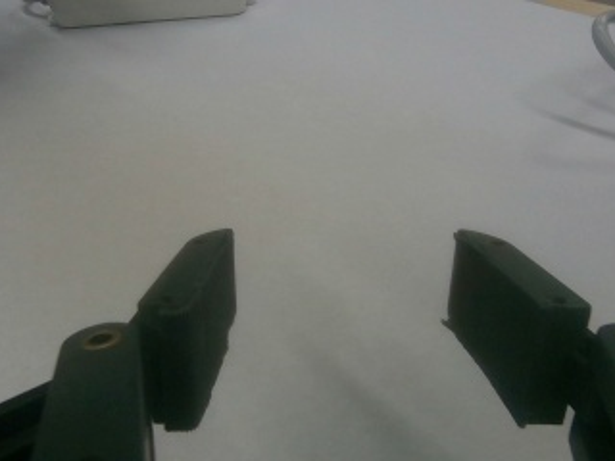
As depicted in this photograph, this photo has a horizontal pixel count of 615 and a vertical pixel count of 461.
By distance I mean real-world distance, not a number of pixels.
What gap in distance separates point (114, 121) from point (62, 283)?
11.9 centimetres

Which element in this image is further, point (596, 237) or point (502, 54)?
point (502, 54)

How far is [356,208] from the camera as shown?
0.21 metres

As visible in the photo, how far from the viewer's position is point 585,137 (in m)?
0.24

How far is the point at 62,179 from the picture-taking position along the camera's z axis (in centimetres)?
22.4

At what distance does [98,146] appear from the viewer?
0.793 feet

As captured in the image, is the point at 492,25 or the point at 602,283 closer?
the point at 602,283

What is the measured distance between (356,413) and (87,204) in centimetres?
16.4

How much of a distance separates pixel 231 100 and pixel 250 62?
0.162 ft

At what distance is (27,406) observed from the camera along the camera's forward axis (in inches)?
2.49

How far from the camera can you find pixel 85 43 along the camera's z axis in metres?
0.33

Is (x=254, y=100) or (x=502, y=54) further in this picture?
(x=502, y=54)

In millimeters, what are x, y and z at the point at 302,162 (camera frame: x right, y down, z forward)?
(-3, -37, 229)

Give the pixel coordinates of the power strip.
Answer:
(145, 8)

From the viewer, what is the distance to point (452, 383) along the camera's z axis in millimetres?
149

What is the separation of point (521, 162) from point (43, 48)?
1.162ft

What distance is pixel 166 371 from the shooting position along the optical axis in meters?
0.07

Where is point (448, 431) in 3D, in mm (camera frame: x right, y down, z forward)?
(47, 67, 139)
